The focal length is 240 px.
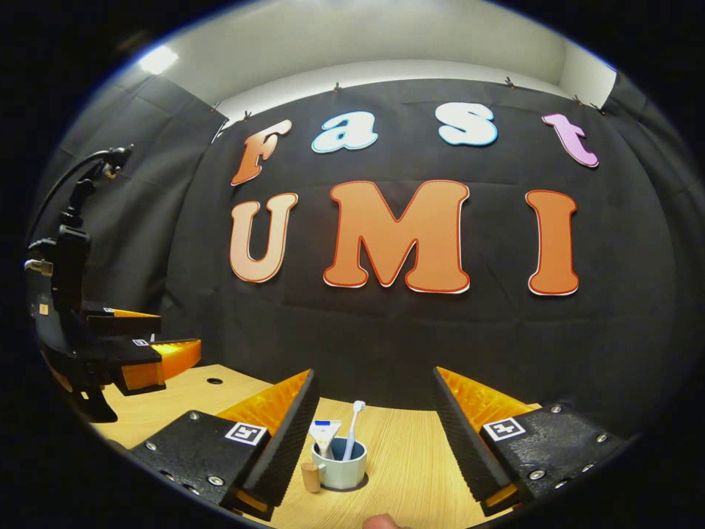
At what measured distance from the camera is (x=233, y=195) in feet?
2.705

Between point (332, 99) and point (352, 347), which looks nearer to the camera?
point (352, 347)

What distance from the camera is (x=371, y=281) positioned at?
0.555 metres

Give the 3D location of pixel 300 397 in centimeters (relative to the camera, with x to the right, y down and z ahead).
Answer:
(-3.0, 8.2, 10.8)

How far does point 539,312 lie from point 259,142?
1221mm

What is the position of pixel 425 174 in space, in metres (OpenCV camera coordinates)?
(0.186, -0.269, 0.555)

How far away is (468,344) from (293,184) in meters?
0.719

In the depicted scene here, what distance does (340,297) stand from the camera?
580 millimetres

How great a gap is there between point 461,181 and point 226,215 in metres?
0.809

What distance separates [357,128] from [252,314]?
0.779 m

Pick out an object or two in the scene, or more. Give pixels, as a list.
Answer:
- white toothpaste tube [323,433]
- wooden desktop [403,463]
- dark round coaster [361,485]
- small brown handle [311,477]
- white toothbrush [352,425]

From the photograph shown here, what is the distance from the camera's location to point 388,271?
541mm

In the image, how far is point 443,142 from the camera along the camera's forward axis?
56.0cm

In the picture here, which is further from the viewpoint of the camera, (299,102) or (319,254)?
(299,102)

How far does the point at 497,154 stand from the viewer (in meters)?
0.490

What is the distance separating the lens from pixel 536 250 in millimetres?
418

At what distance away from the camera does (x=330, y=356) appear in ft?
1.860

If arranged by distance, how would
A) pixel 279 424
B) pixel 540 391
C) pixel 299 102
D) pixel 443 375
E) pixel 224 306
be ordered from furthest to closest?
pixel 299 102 > pixel 224 306 > pixel 540 391 > pixel 443 375 > pixel 279 424
